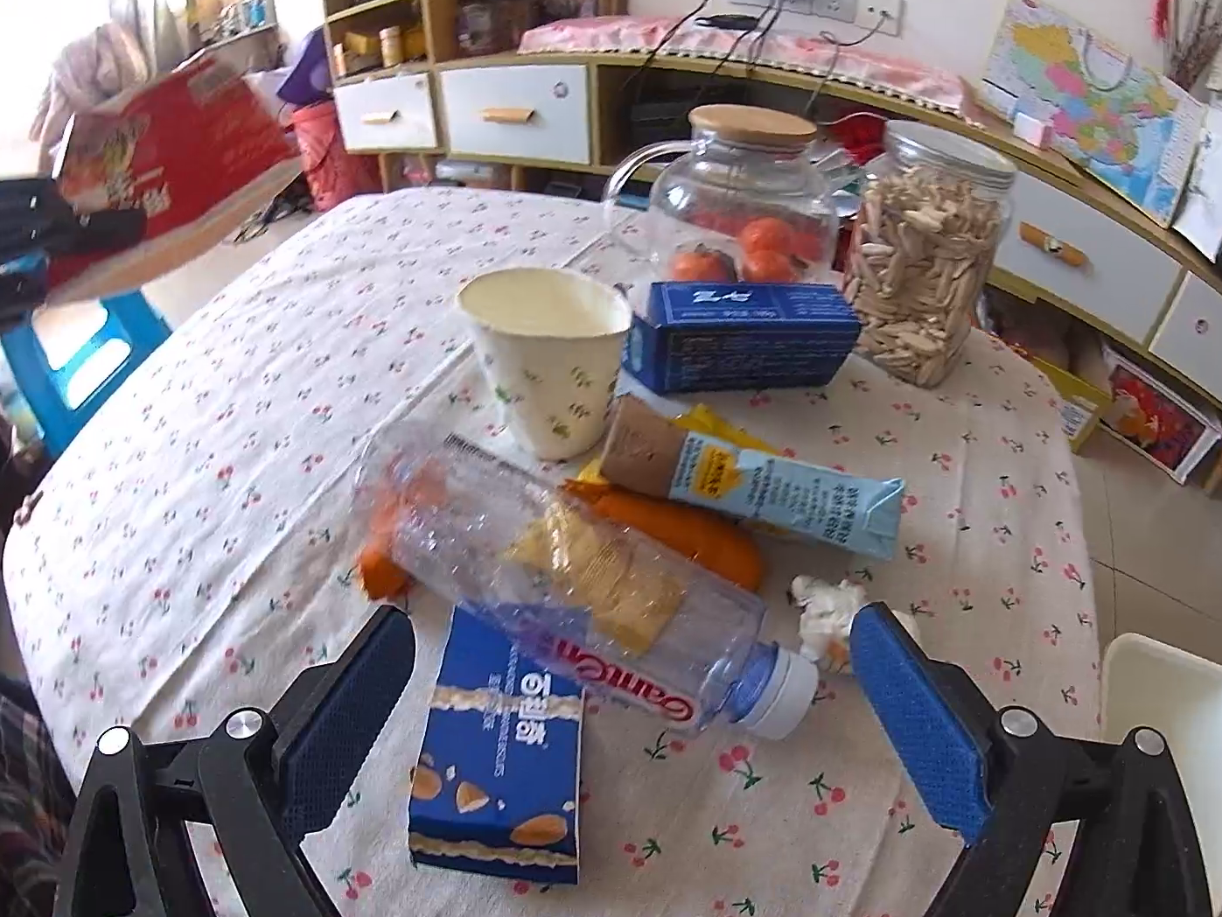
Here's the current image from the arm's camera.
Input: What's the minimum gripper opening that fits around the plastic bottle at (589, 595)?
Output: 2.1 in.
Input: how far away is the plastic bottle at (589, 595) from the camera in this shot
Output: 6.7 in.
